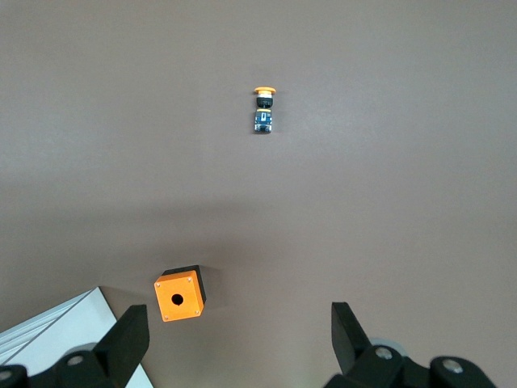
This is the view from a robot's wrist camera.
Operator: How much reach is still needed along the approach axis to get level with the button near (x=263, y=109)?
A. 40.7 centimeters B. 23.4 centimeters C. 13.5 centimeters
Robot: A
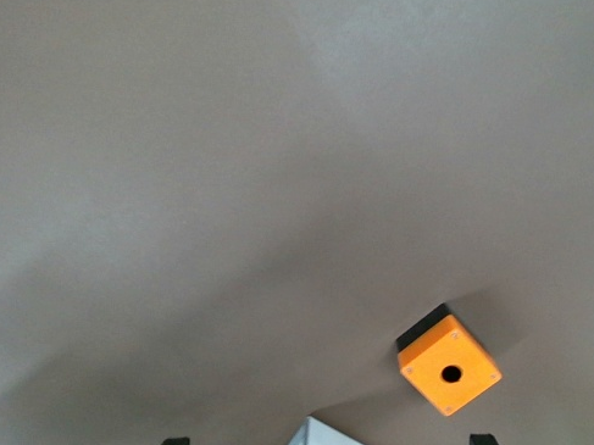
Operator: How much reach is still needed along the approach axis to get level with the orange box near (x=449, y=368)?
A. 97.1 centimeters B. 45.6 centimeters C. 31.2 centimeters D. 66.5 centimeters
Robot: C
